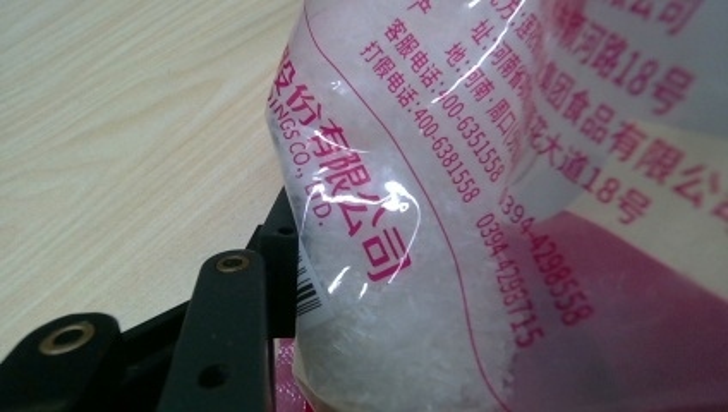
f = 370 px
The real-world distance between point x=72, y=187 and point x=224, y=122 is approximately 6 centimeters.
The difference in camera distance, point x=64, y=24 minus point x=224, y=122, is 4 centimeters.
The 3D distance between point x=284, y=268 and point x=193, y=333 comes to 3 centimeters.
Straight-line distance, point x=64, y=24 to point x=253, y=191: 16 centimeters.
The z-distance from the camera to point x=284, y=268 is 8 centimeters.
